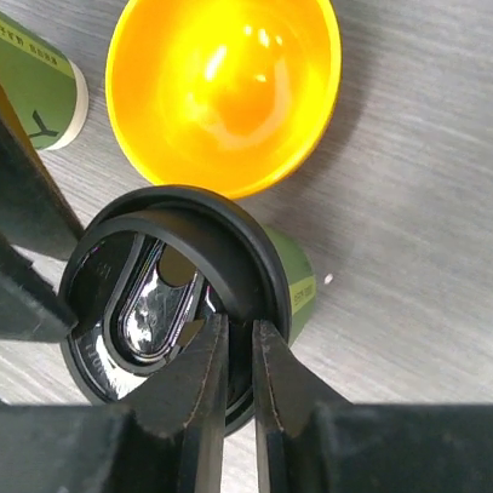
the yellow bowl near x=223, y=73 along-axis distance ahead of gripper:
15 cm
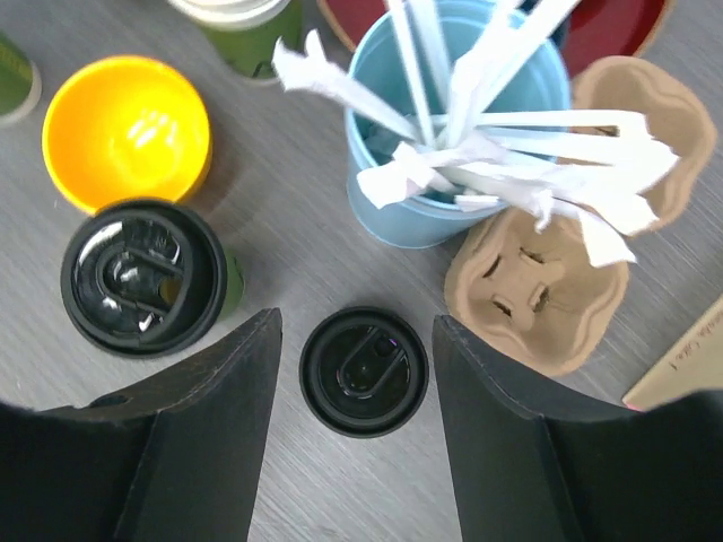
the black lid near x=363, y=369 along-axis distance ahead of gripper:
6 cm
